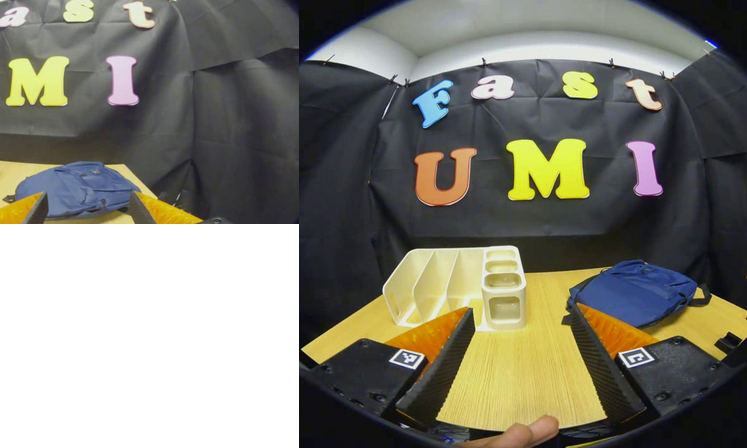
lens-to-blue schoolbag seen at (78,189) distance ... 36.7 centimetres
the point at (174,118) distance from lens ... 91.0 centimetres
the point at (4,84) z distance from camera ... 64.0 centimetres
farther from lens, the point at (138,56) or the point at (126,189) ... The point at (138,56)
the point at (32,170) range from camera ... 60.6 centimetres
